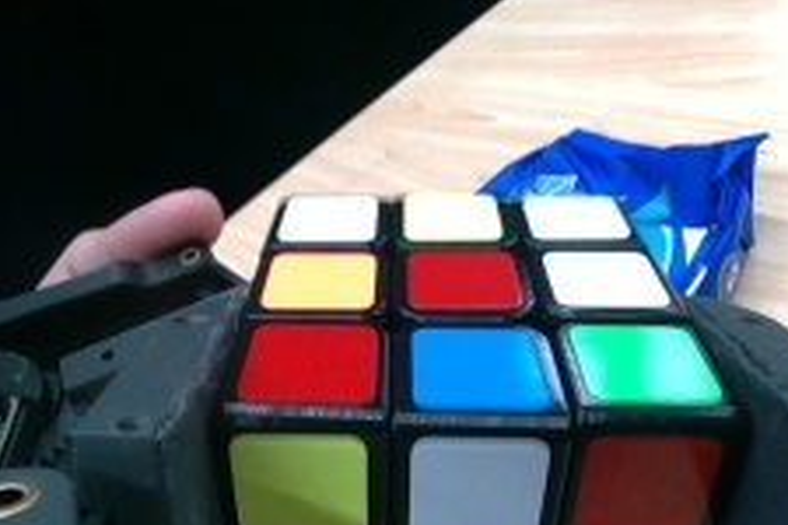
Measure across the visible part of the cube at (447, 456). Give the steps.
True size ≈ 5.4 cm
Opposite edges: (215, 456), (733, 456)
Size in the image = 733 − 215 = 518 px
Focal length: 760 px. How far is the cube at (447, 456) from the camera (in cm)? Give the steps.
Distance from the camera = focal length × true size / size in the image = 760 × 5.4 / 518 = 7.9 cm
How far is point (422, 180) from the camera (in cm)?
47.0
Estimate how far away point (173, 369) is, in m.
0.078
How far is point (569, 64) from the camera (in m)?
0.506
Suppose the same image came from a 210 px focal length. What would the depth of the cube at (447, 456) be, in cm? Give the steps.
Distance from the camera = focal length × true size / size in the image = 210 × 5.4 / 518 = 2.2 cm
